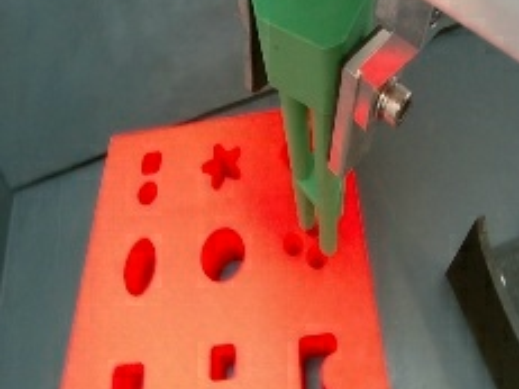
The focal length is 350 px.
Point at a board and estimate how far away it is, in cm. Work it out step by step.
Location: (167, 309)
Opposite edges: (79, 288), (371, 288)
Size in the image = 371 - 79 = 292 px
Physical size ≈ 23.1 cm
Depth = focal length × physical size / size in the image = 350 × 23.1 / 292 = 27.7 cm
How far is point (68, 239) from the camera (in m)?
0.362
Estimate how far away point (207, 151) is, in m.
0.326
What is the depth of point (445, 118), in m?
0.375
